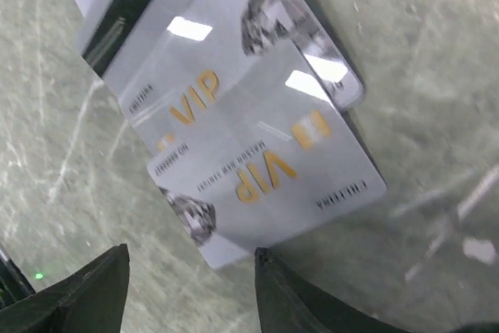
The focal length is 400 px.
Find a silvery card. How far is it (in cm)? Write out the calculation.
Pixel: (265, 171)
Endpoints: (217, 102), (302, 231)
Size in pixels = √((302 - 217)² + (231 - 102)²) = 154 px
Real size ≈ 5.3 cm
Depth = focal length · real size / size in pixels = 400 · 5.3 / 154 = 13.8 cm
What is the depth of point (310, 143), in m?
0.12
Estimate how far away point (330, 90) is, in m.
0.11
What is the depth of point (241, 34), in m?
0.12
